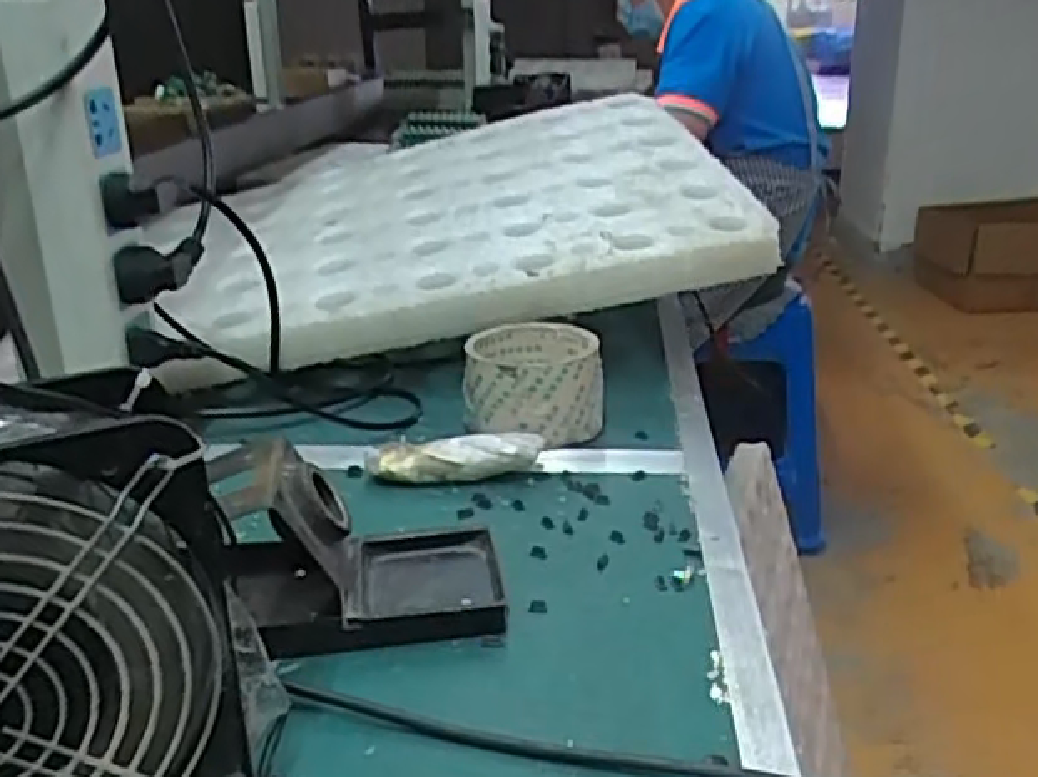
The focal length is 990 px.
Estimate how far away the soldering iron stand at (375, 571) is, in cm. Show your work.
Endpoints: (233, 557), (497, 557)
Actual size ≈ 11.6 cm
Size in pixels = 497 - 233 = 264 px
Distance from the camera = focal length · actual size / size in pixels = 990 · 11.6 / 264 = 43.5 cm
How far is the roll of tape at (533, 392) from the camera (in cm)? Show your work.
Endpoints: (461, 385), (604, 384)
Actual size ≈ 9.1 cm
Size in pixels = √((604 - 461)² + (385 - 384)²) = 143 px
Distance from the camera = focal length · actual size / size in pixels = 990 · 9.1 / 143 = 63.0 cm
